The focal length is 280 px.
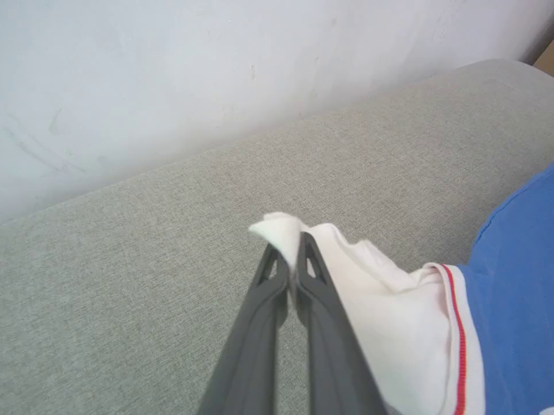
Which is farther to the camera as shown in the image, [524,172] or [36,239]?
[524,172]

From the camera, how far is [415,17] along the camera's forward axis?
1.350ft

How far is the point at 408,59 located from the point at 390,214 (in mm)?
394

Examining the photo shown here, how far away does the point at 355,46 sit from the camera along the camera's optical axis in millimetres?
405

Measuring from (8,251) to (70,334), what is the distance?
3.45 inches

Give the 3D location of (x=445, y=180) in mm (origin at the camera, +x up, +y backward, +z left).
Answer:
(26, -260, -161)

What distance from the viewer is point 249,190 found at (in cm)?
24.7

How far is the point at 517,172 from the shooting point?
0.274 meters

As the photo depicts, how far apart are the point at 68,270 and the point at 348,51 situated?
42.0 centimetres

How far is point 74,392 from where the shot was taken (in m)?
0.159

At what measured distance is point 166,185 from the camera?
251mm

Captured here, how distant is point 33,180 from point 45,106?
101 mm

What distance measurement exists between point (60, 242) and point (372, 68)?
1.553ft

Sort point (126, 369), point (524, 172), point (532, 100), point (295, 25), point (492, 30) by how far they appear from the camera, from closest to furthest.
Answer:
point (126, 369) < point (524, 172) < point (295, 25) < point (532, 100) < point (492, 30)

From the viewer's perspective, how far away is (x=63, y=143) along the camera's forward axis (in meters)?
0.325

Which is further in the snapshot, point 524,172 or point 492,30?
point 492,30

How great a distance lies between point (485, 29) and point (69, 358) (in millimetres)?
778

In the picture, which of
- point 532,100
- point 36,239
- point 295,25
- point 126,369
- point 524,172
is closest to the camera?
point 126,369

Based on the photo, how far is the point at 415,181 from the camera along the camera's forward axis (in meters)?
0.258

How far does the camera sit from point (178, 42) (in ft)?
0.966

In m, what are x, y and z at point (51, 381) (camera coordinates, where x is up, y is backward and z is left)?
(-0.095, -0.162, 0.123)

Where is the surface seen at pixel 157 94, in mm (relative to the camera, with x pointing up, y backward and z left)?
(128, -329, 135)

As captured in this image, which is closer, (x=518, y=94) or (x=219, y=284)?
(x=219, y=284)
